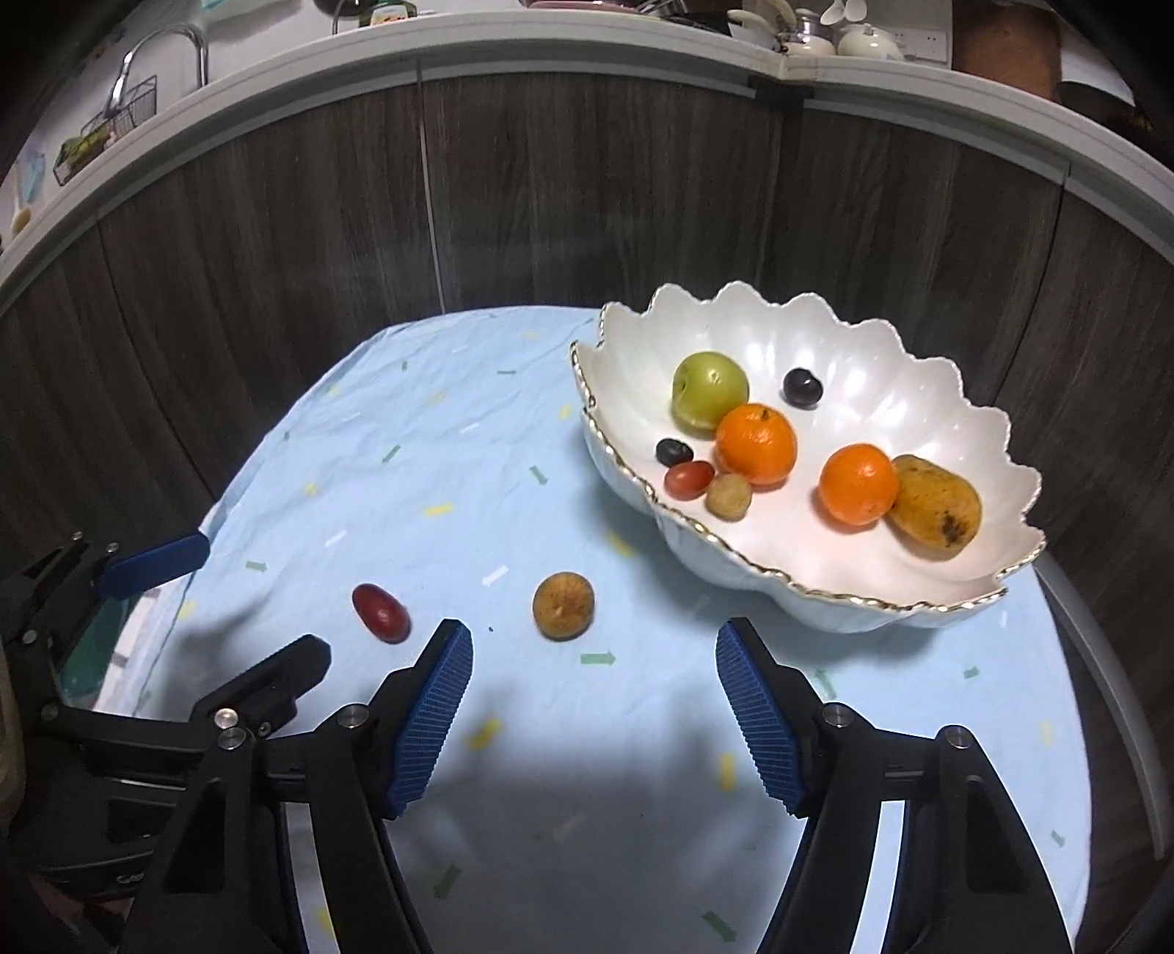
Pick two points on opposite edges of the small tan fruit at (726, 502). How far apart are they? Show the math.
True size ~ 2.4 cm
Edges: (718, 518), (740, 475)
Apparent size = sqrt((740 - 718)**2 + (518 - 475)**2) = 48 px
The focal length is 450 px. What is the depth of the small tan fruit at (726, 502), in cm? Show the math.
Depth = focal length * true size / apparent size = 450 * 2.4 / 48 = 22.5 cm
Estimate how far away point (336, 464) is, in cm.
25.8
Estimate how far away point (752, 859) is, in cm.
12.0
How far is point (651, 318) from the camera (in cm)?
28.7
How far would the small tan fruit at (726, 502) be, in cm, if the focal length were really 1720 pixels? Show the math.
Depth = focal length * true size / apparent size = 1720 * 2.4 / 48 = 86.0 cm
